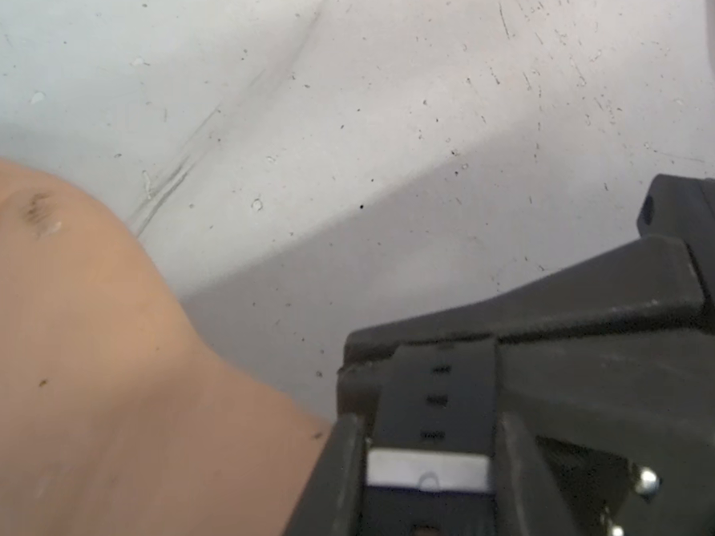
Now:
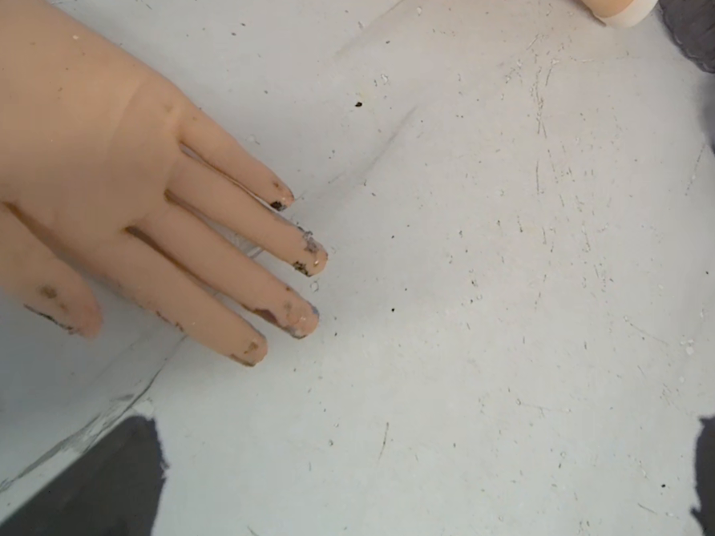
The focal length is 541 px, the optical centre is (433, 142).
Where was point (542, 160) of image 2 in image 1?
[504, 1]
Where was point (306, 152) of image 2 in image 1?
[211, 59]
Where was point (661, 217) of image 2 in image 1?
[661, 29]
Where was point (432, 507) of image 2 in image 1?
hidden
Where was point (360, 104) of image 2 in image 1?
out of view
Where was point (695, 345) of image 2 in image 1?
out of view
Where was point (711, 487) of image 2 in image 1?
on the gripper
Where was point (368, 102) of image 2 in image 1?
out of view
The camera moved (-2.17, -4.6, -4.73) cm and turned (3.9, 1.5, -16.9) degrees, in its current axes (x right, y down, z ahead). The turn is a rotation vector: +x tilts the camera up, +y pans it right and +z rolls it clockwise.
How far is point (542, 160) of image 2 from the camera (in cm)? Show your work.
In image 1: (504, 1)
Lens distortion: small, but non-square pixels can throw off triangulation
Estimated depth ≈ 32.6 cm
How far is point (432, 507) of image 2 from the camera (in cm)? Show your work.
In image 1: hidden, so can't triangulate
Estimated depth ≈ 22.8 cm
